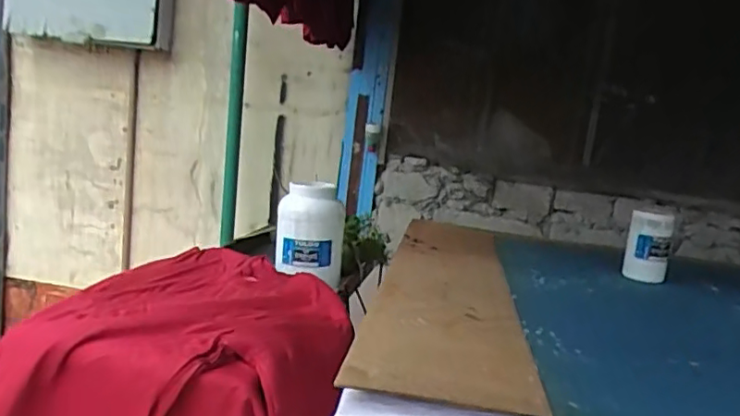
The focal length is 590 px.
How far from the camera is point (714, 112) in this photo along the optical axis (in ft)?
6.096

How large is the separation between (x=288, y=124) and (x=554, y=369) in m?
1.423

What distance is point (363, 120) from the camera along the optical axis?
228.8 cm

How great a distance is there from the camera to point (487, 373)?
0.821 m

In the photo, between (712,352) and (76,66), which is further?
(76,66)

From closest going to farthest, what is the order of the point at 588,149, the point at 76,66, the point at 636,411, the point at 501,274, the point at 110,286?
the point at 636,411 < the point at 110,286 < the point at 501,274 < the point at 76,66 < the point at 588,149

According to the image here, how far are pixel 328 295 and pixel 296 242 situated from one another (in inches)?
9.52

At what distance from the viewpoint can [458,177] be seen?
1.933 m

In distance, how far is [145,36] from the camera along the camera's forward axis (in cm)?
160.2

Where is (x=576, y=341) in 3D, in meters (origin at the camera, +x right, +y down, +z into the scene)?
(0.332, 0.215, 0.946)

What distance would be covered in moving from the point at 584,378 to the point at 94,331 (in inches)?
27.71

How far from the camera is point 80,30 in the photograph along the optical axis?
5.353 feet

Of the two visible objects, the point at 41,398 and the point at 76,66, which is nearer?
the point at 41,398

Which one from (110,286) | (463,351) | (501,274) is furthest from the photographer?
(501,274)

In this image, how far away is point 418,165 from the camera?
196.5 centimetres

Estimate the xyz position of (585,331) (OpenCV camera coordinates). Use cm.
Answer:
(36.8, 21.1, 100.4)

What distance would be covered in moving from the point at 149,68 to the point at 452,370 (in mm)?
1335

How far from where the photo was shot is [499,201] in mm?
1952

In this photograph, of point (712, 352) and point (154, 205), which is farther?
point (154, 205)

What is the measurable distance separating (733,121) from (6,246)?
2.488m

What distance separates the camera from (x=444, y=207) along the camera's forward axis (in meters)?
1.964

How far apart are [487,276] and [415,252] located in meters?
0.197

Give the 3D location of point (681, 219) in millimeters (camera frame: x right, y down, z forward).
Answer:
(957, 36, 1810)
